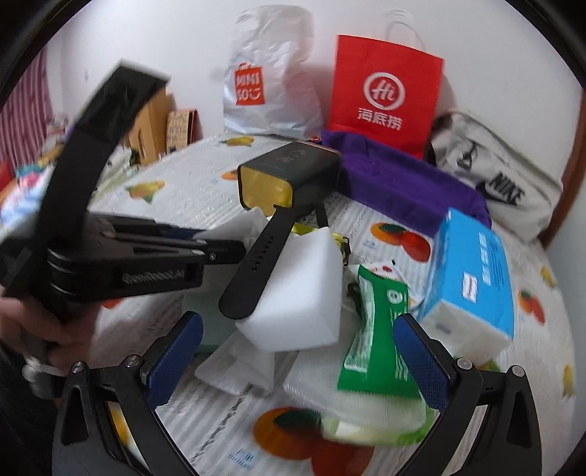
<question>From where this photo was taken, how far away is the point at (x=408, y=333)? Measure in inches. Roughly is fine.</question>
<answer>Its depth is about 4 in.</answer>
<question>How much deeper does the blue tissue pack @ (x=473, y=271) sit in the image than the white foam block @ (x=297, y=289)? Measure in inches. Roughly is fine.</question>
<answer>The blue tissue pack @ (x=473, y=271) sits 2 in further back.</answer>
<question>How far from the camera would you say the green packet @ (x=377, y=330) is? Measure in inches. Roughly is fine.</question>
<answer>6 in or so.</answer>
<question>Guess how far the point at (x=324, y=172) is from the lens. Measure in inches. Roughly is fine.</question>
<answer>I'd estimate 10 in.</answer>
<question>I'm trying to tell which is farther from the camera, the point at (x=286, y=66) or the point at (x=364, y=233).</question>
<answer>The point at (x=286, y=66) is the farther one.</answer>
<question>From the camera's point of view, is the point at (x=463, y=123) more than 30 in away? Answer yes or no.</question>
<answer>no</answer>
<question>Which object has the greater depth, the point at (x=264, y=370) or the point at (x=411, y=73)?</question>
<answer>The point at (x=411, y=73) is more distant.</answer>
